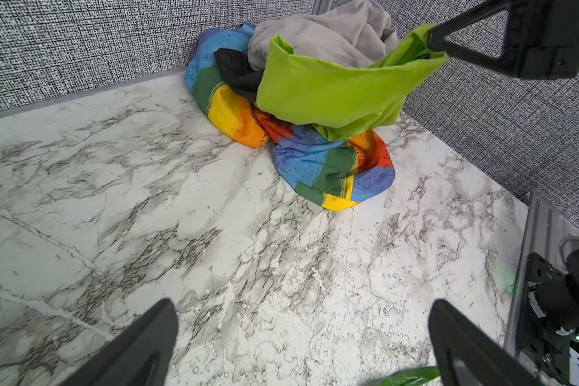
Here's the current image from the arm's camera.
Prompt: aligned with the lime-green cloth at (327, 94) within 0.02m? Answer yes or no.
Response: No.

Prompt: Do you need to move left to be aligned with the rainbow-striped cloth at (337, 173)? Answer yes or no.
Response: No.

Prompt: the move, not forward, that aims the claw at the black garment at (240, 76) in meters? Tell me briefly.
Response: Just 0.104m left and 0.004m up.

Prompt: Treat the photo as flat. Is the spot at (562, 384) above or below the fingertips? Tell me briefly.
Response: In the photo, the spot at (562, 384) is below the fingertips.

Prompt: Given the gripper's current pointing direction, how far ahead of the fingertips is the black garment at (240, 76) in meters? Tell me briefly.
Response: 0.424m forward.

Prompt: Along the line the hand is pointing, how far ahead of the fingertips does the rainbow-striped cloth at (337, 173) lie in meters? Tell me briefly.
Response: 0.325m ahead.

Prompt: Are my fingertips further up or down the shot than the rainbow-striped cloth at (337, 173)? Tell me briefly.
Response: In the shot, the fingertips appear further down.

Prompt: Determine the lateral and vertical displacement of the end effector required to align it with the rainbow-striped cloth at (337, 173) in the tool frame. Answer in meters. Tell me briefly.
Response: It's 0.063m right and 0.126m down in the gripper's frame.

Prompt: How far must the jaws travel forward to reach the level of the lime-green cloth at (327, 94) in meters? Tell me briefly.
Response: Around 0.238m to go.

